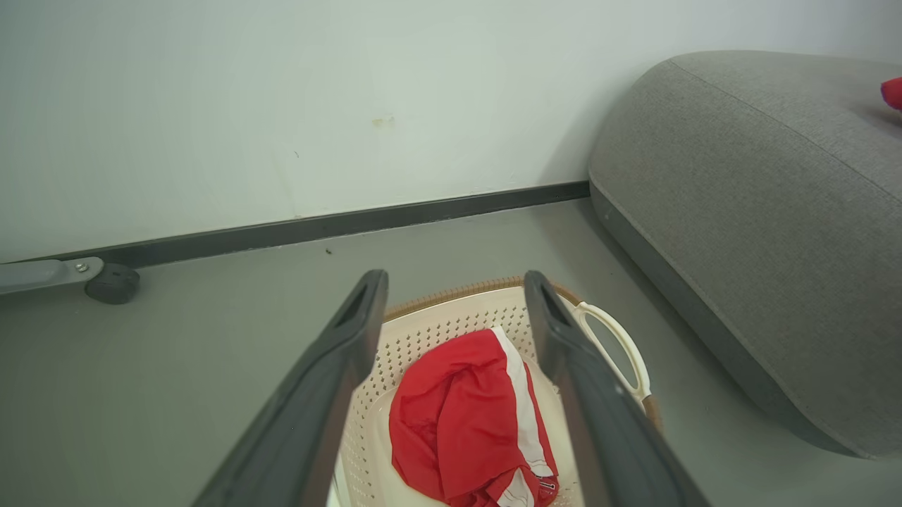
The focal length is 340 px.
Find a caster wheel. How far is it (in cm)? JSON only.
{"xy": [110, 287], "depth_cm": 44.7}
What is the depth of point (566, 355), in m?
0.08
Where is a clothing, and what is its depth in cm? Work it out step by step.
Pixel: (471, 449)
Opposite edges: (392, 452), (538, 411)
Apparent size = sqrt((538 - 392)**2 + (452 - 411)**2) = 152 px
Physical size ~ 18.1 cm
Depth = focal length * physical size / apparent size = 340 * 18.1 / 152 = 40.5 cm
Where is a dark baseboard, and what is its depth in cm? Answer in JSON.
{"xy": [186, 247], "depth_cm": 51.6}
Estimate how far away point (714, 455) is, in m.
0.43
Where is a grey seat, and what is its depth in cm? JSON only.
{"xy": [747, 164], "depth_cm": 38.0}
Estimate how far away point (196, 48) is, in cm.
35.1
